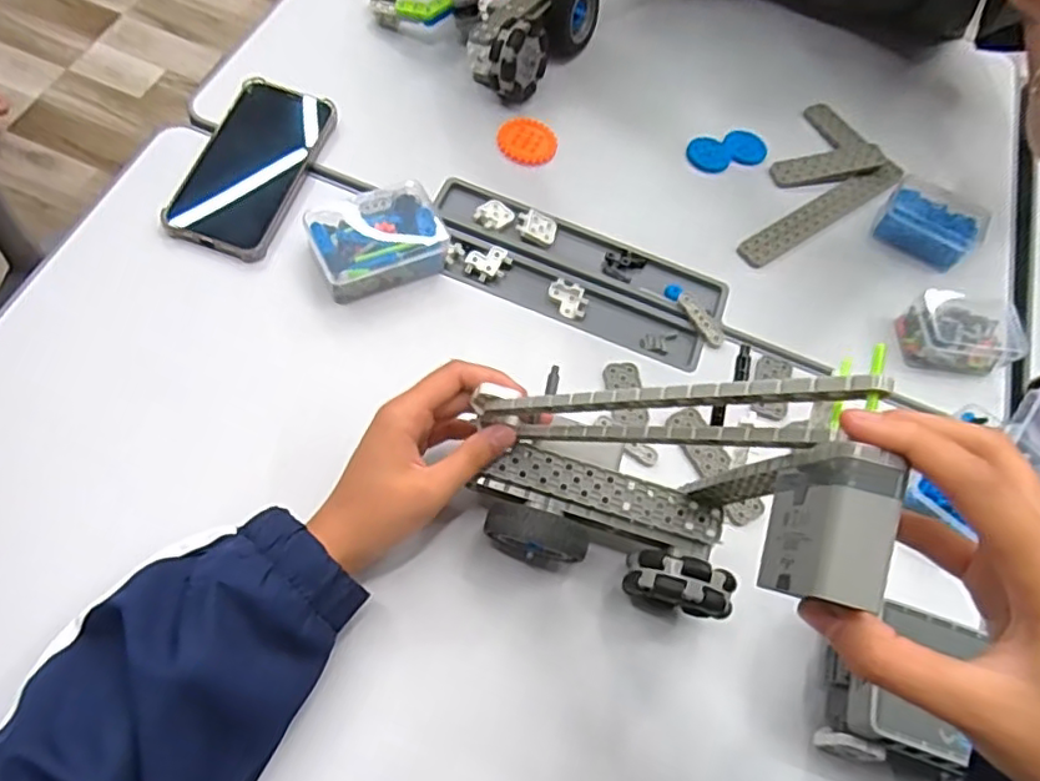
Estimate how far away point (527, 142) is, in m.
0.593
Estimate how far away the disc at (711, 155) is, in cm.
61.4
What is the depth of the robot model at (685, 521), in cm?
34.8
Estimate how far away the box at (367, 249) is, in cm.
52.2
